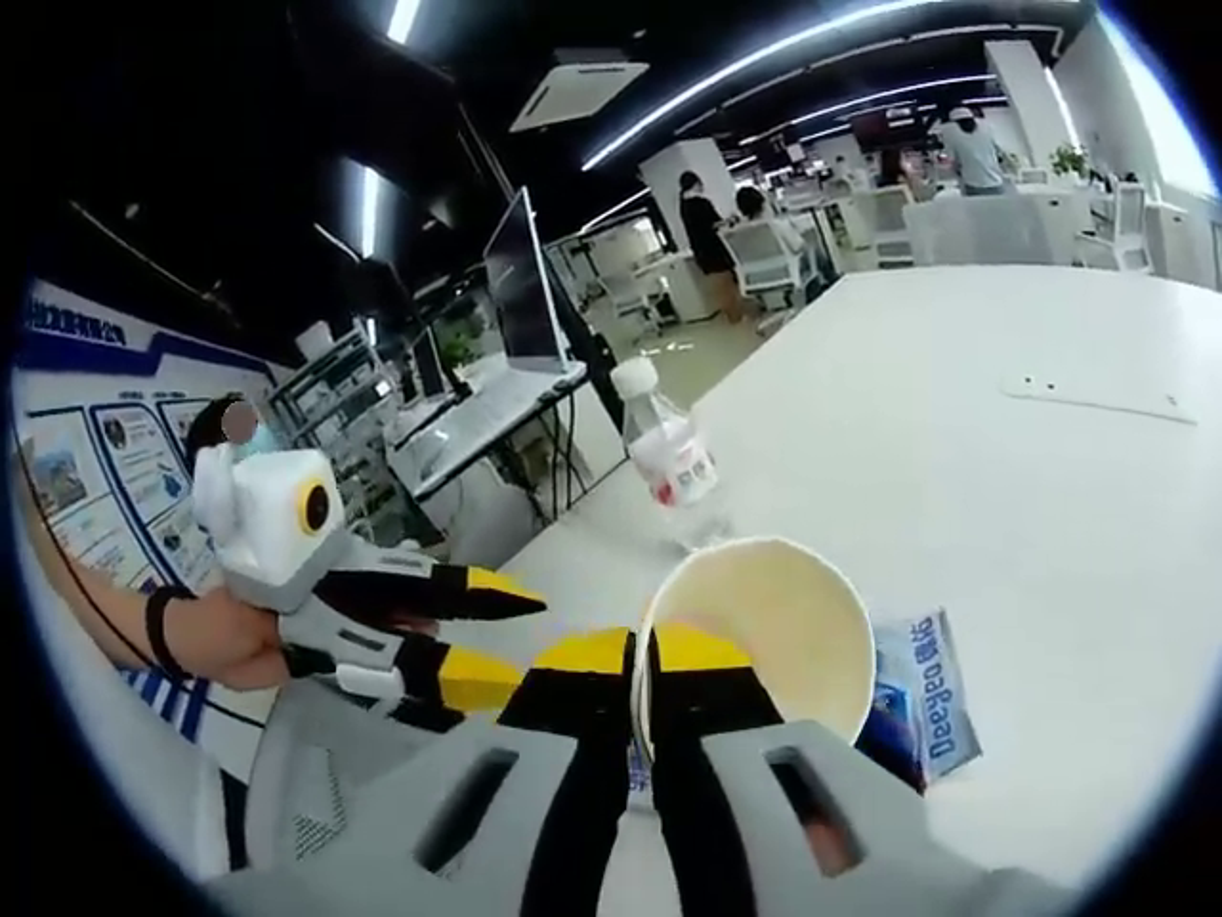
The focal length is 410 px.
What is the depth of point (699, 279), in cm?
376.0
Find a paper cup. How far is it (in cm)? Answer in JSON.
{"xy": [770, 597], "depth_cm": 10.4}
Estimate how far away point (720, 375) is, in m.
2.69
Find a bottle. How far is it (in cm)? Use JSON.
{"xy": [669, 453], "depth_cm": 29.2}
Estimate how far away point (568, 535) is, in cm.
46.5
